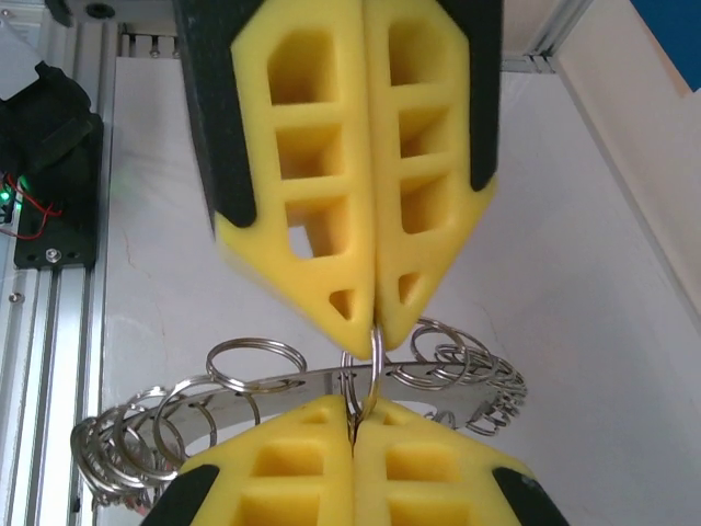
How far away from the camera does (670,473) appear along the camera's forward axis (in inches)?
18.25

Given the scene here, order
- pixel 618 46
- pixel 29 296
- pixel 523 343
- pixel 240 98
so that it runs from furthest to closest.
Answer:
pixel 618 46
pixel 523 343
pixel 29 296
pixel 240 98

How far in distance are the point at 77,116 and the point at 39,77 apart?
3.9 centimetres

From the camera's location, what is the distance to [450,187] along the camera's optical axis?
75 mm

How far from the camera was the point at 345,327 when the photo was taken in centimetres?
7.5

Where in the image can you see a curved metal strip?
(285, 384)

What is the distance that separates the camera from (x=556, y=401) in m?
0.474

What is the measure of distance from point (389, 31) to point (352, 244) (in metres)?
0.033

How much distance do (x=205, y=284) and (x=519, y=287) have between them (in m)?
0.371

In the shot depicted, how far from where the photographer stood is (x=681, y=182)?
606 mm

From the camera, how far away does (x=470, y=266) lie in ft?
1.742

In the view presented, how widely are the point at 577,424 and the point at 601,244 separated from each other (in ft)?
0.847

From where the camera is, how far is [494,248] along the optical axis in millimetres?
551

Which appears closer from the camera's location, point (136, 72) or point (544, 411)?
point (544, 411)

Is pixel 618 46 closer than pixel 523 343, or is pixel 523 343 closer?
pixel 523 343

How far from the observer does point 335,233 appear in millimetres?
75

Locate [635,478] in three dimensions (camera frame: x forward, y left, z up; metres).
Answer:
(0.453, -0.306, -0.229)

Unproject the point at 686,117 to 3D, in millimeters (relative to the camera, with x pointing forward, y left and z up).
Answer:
(593, -470, 202)
